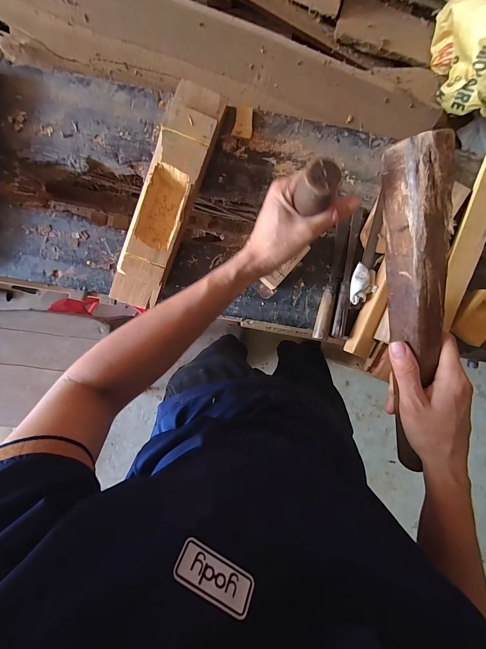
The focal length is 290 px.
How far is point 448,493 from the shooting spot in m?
0.262

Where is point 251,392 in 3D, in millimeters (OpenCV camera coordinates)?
(10, 85, 357)

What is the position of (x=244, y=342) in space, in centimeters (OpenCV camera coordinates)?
(0.5, 7.7, 120.4)

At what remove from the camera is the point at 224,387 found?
14.43 inches

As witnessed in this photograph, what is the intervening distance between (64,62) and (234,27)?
0.476 m

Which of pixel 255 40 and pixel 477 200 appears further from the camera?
pixel 255 40

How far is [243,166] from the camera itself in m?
0.547

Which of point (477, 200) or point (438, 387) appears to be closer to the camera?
point (438, 387)

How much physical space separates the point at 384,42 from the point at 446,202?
107.1cm

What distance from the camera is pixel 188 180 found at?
0.510 meters

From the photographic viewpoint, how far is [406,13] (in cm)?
95.6

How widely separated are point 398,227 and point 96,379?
0.307 metres

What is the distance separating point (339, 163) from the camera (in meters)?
0.552

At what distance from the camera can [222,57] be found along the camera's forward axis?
77.3 centimetres

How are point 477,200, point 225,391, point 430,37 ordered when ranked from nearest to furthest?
point 225,391, point 477,200, point 430,37

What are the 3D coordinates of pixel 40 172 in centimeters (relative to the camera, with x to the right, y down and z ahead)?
(-40.4, -30.2, 56.8)

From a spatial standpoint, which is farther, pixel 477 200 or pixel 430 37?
pixel 430 37

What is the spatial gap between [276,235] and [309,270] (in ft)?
0.981

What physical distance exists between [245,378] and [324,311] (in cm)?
24.4

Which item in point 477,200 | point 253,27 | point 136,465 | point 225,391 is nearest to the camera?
point 136,465

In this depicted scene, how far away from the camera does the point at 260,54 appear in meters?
0.768

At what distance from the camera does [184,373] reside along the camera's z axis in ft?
1.501

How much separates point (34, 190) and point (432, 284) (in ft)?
2.355
